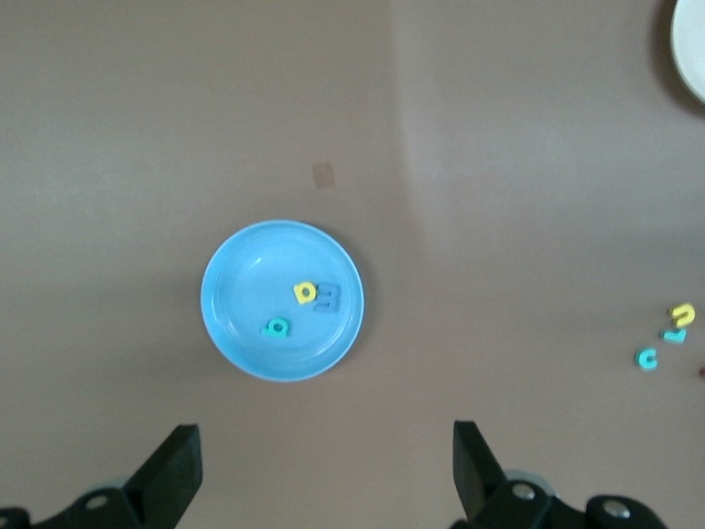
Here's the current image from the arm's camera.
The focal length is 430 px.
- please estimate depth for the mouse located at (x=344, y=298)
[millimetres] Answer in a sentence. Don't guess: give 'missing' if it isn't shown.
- missing
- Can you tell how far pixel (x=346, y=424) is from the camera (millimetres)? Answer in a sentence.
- The camera is separated from pixel (x=346, y=424) by 560 mm.
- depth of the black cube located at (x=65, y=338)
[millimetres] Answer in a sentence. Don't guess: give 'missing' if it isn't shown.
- missing
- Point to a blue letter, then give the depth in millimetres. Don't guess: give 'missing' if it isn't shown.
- (x=327, y=295), 530 mm
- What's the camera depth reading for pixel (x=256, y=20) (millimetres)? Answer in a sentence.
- Pixel (x=256, y=20) has a depth from the camera of 494 mm.
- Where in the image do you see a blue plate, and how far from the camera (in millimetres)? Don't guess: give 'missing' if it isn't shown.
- (x=237, y=332), 540 mm
